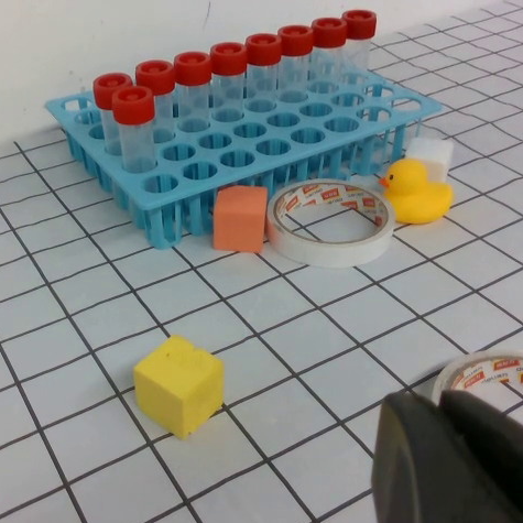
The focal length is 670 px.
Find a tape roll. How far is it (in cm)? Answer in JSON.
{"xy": [305, 250], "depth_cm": 47.5}
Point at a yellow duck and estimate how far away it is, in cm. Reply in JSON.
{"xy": [420, 200], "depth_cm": 50.3}
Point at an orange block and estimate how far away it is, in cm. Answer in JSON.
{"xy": [241, 204], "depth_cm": 47.9}
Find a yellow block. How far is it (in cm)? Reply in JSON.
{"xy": [180, 377], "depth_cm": 34.6}
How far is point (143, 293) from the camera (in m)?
0.460
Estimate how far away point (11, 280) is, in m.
0.478
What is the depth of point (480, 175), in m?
0.572
